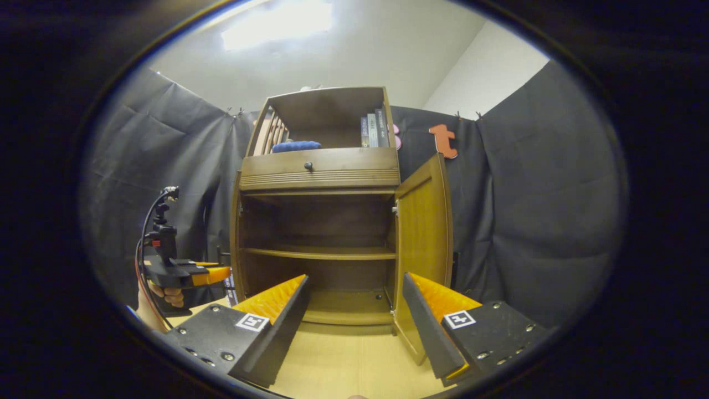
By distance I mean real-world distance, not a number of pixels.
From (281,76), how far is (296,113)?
1.610 meters

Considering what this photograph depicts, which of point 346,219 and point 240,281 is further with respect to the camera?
point 346,219

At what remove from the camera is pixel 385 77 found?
1.737 meters

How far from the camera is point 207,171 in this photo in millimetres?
715

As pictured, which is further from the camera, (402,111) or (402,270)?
(402,111)

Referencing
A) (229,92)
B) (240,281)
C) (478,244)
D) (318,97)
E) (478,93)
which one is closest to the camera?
(240,281)

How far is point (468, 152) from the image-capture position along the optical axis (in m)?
0.986

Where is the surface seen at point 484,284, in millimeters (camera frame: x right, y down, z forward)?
(856, 608, 829)

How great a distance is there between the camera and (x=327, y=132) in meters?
0.991

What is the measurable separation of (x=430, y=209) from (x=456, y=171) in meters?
0.861

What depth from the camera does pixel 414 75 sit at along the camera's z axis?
64.85 inches

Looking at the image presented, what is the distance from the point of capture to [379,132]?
26.84 inches

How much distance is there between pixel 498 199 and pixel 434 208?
3.153 ft

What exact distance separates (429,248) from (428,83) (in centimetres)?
262.4

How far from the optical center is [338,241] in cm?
87.0

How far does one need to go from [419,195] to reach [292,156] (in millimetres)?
433

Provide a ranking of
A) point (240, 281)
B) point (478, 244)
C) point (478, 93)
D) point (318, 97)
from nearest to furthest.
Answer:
point (240, 281)
point (318, 97)
point (478, 244)
point (478, 93)

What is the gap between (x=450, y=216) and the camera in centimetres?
23.4

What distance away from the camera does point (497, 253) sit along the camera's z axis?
0.803m

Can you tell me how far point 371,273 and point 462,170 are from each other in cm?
89.2

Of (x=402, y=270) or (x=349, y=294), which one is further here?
(x=349, y=294)

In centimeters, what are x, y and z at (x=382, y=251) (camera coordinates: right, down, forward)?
(9.7, 20.4, 63.2)

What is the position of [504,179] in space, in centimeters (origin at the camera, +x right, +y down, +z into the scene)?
(92.1, -16.7, 79.9)
